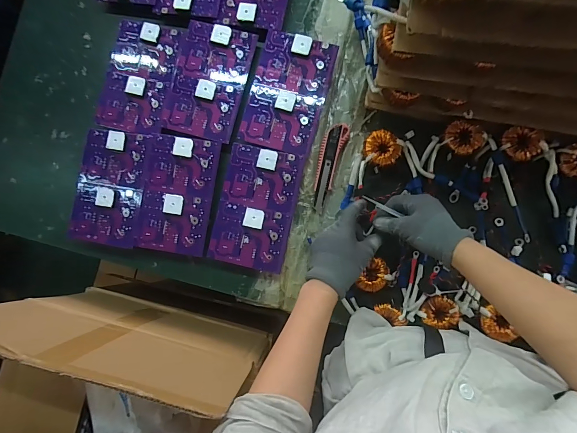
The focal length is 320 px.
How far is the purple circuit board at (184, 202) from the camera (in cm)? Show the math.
Edge pixels: (186, 137), (167, 252)
Physical size: about 20.0 cm
Size in the image = sqrt((186 - 167)^2 + (252 - 137)^2) = 117 px
Depth = focal length * physical size / size in the image = 320 * 20.0 / 117 = 54.7 cm
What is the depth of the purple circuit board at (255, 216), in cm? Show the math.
Edge pixels: (269, 149), (242, 267)
Physical size: about 20.0 cm
Size in the image = sqrt((269 - 242)^2 + (267 - 149)^2) = 121 px
Depth = focal length * physical size / size in the image = 320 * 20.0 / 121 = 52.9 cm
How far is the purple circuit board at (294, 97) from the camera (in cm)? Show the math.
Edge pixels: (305, 36), (271, 149)
Physical size: about 20.1 cm
Size in the image = sqrt((305 - 271)^2 + (149 - 36)^2) = 118 px
Depth = focal length * physical size / size in the image = 320 * 20.1 / 118 = 54.5 cm
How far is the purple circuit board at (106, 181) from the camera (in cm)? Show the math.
Edge pixels: (118, 131), (99, 244)
Physical size: about 20.2 cm
Size in the image = sqrt((118 - 99)^2 + (244 - 131)^2) = 115 px
Depth = focal length * physical size / size in the image = 320 * 20.2 / 115 = 56.2 cm
